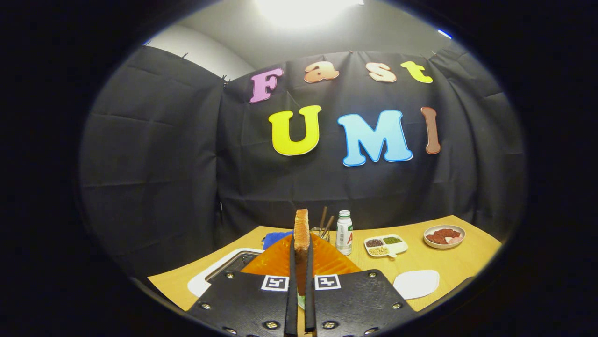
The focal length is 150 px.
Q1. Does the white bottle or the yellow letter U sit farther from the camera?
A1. The yellow letter U.

